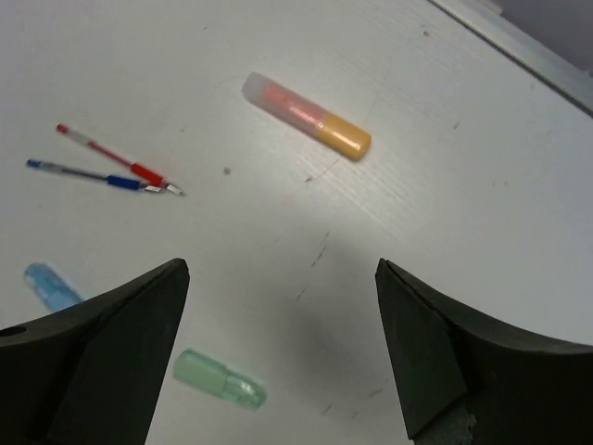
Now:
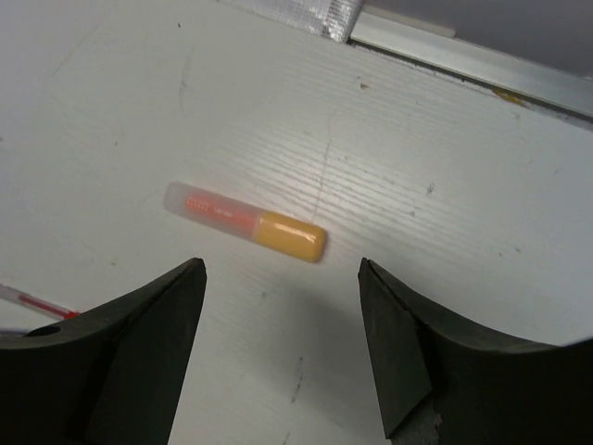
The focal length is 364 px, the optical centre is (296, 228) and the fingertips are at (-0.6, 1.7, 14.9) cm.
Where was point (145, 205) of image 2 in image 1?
[221, 87]
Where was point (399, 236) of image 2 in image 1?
[424, 157]
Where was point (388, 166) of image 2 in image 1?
[429, 100]
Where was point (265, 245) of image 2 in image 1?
[320, 140]
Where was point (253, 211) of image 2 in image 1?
[317, 111]
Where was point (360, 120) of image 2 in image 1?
[416, 60]
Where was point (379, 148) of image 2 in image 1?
[425, 86]
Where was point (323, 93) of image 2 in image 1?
[393, 30]
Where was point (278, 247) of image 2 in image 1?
[330, 145]
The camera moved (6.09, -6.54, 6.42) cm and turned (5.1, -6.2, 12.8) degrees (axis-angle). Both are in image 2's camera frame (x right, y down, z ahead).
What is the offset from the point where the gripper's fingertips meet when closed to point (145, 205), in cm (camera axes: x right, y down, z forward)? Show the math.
Match in image 1: (221, 87)
Lens distortion: small
Corrected for the turn = (221, 87) rotated by (-5.1, 6.2, -12.8) degrees = (238, 140)
Disparity in x = 238 − 145 = 93 px
Pixels from centre = 238 − 296 = -58 px
Depth = (focal length × move right − pixels from centre × move ahead) / disparity = (364 × 6.09 − (-58) × 6.42) / 93 = (2216.76 − (-372.36)) / 93 = 2589.12 / 93 = 27.8 cm
Right of the camera = (x − centre x) × depth / focal length = (145 − 296) × 27.8 / 364 = -11.5 cm
Down from the camera = (y − centre y) × depth / focal length = (205 − 228) × 27.8 / 364 = -1.8 cm
From the fingertips = (right, down, depth) − fingertips = (-11.5, -1.8, 27.8) − (-0.6, 1.7, 14.9) = (-10.9, -3.5, 12.9) cm
Between the fingers? no
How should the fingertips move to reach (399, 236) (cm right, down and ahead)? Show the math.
Match in image 1: (424, 157)
Lens distortion: small
Corrected for the turn = (424, 157) rotated by (-5.1, 6.2, -12.8) degrees = (451, 156)
Disparity in y = 156 − 236 = -80 px
Pixels from centre = 156 − 228 = -72 px
Depth = (focal length × move down − pixels from centre × move ahead) / disparity = (364 × (-6.54) − (-72) × 6.42) / (-80) = (-2380.56 − (-462.24)) / (-80) = -1918.32 / (-80) = 24.0 cm
Right of the camera = (x − centre x) × depth / focal length = (399 − 296) × 24.0 / 364 = 6.8 cm
Down from the camera = (y − centre y) × depth / focal length = (236 − 228) × 24.0 / 364 = 0.5 cm
From the fingertips = (right, down, depth) − fingertips = (6.8, 0.5, 24.0) − (-0.6, 1.7, 14.9) = (7.4, -1.2, 9.1) cm
Between the fingers? no
